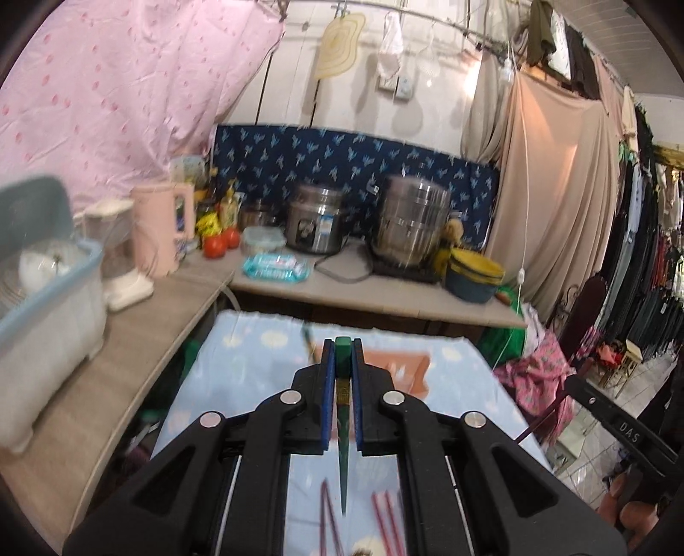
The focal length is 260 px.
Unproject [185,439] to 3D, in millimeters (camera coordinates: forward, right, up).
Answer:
(49, -40, -41)

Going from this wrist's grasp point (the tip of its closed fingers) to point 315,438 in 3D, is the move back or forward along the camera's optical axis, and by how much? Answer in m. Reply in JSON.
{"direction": "back", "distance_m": 0.070}

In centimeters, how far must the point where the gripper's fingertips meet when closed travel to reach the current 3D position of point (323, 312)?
72.1

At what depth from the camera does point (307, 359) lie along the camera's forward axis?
525mm

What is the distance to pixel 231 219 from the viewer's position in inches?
41.14

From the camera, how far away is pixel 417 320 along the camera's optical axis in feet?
3.036

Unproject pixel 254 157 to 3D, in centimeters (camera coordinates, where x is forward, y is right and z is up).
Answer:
(113.1, -42.6, 58.5)

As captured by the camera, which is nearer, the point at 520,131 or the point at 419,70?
the point at 520,131

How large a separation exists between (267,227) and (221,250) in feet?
1.063

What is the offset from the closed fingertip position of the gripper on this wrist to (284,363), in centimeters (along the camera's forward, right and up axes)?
(36.7, -11.5, -13.6)

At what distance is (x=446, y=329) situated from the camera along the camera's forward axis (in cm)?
95.2

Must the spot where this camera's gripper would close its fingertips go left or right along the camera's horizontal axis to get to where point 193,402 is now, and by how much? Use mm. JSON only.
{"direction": "left", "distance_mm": 248}

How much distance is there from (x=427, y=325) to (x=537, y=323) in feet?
2.212

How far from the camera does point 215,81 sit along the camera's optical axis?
2.553ft

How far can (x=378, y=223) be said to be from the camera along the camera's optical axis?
3.254 ft

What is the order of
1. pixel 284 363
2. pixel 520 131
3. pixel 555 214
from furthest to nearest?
pixel 555 214 → pixel 520 131 → pixel 284 363

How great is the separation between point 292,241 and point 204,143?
2.261ft

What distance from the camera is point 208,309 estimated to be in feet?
1.962

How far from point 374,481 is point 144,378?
0.393m

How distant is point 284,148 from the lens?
3.653 ft

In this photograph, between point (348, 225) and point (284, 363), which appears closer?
point (284, 363)

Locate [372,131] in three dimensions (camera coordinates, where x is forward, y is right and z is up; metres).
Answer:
(1.187, 0.152, 0.741)

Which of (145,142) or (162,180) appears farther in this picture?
(162,180)

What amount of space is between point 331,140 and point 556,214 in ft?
4.059

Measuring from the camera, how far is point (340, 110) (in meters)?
1.134

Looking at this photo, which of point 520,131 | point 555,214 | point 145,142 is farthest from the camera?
point 555,214

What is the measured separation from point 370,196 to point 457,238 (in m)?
0.455
